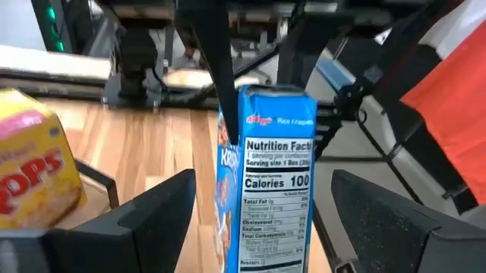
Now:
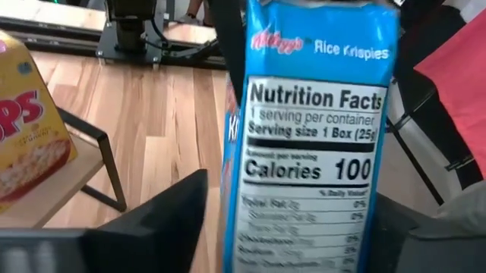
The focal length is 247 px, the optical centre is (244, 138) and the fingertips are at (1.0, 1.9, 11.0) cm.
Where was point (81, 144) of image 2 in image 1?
[90, 190]
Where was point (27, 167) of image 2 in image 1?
[44, 214]
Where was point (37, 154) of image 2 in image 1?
[54, 202]
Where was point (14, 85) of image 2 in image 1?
[44, 145]
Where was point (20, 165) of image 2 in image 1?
[38, 213]
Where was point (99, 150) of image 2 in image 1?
[107, 196]
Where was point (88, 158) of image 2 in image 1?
[96, 203]
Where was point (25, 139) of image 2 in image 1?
[46, 189]
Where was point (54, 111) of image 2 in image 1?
[71, 162]
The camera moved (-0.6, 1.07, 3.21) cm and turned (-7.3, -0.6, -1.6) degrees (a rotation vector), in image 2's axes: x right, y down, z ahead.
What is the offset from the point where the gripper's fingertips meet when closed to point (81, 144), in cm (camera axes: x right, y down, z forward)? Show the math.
Same point in image 1: (90, 190)
Lens distortion: small
Without the rotation = (90, 190) rotated by (7.3, 0.6, 1.6) degrees = (95, 153)
Shift in x = 95 - 81 = 14 px
Pixels from centre = 95 - 244 = -149 px
Depth = (focal length × move right - pixels from centre × move ahead) / shift = (247 × (-0.6) - (-149) × 3.21) / 14 = (-148.2 - (-478.29)) / 14 = 330.09 / 14 = 23.6 cm
Right of the camera ≈ -15.8 cm
Down from the camera ≈ 0.6 cm
From the fingertips = (right, down, depth) - fingertips = (-15.8, 0.6, 23.6) - (1.0, 1.9, 11.0) = (-16.8, -1.3, 12.6) cm
Between the fingers? no
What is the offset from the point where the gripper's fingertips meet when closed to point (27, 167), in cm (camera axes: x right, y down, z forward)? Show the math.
Same point in image 1: (44, 214)
Lens distortion: small
Without the rotation = (44, 214) rotated by (7.3, 0.6, 1.6) degrees = (52, 175)
Shift in x = 52 - 27 = 25 px
Pixels from centre = 52 - 244 = -192 px
Depth = (focal length × move right - pixels from centre × move ahead) / shift = (247 × (-0.6) - (-192) × 3.21) / 25 = (-148.2 - (-616.32)) / 25 = 468.12 / 25 = 18.7 cm
Right of the camera ≈ -16.7 cm
Down from the camera ≈ 2.2 cm
From the fingertips = (right, down, depth) - fingertips = (-16.7, 2.2, 18.7) - (1.0, 1.9, 11.0) = (-17.7, 0.3, 7.7) cm
Between the fingers? no
